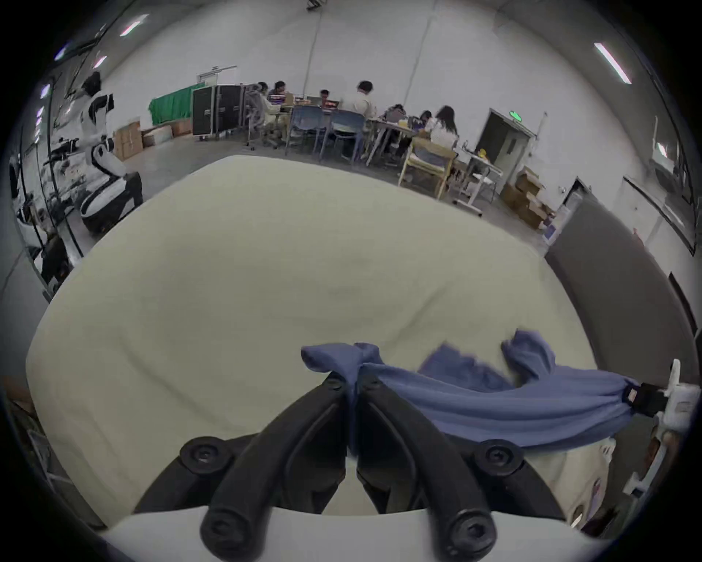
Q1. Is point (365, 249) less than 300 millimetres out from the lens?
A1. No

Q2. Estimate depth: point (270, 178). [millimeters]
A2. About 756 millimetres from the camera.

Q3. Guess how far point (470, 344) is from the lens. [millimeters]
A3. The camera is 378 millimetres from point (470, 344).

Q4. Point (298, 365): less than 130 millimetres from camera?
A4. No

